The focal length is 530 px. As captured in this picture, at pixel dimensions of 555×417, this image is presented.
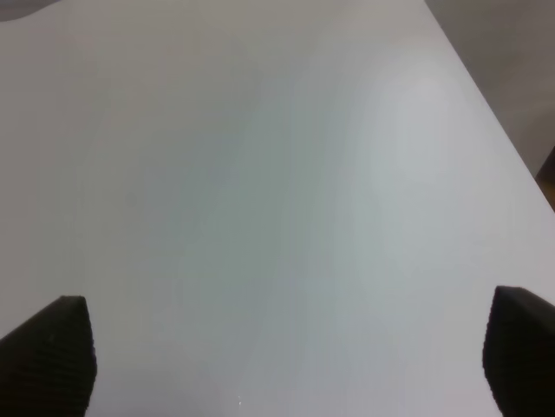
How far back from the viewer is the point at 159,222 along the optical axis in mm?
442

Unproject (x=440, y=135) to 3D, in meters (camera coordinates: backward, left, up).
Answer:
(-0.510, -0.154, 0.071)

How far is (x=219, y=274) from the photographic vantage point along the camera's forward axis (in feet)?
1.36

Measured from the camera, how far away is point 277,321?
1.284 feet

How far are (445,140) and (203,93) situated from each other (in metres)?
0.24

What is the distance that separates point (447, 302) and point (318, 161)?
0.17 m

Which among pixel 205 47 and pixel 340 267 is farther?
pixel 205 47

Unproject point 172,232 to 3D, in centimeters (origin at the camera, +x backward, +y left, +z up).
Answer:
(-43.6, 8.9, -1.9)

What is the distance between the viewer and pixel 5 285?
0.41m

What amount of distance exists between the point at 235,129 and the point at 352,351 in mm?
239

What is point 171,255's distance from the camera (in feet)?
1.39

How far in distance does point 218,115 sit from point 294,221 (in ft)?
0.47

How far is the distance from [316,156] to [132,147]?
170 mm

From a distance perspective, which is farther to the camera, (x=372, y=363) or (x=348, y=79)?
(x=348, y=79)

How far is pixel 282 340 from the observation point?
1.256ft

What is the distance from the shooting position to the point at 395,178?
0.48 meters

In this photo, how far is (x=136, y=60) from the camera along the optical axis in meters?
0.56

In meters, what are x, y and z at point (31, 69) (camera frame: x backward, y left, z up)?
(-0.545, 0.253, 0.142)

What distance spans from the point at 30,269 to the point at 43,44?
276 mm

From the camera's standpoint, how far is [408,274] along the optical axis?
0.42 metres

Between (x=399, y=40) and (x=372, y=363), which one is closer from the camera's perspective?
(x=372, y=363)
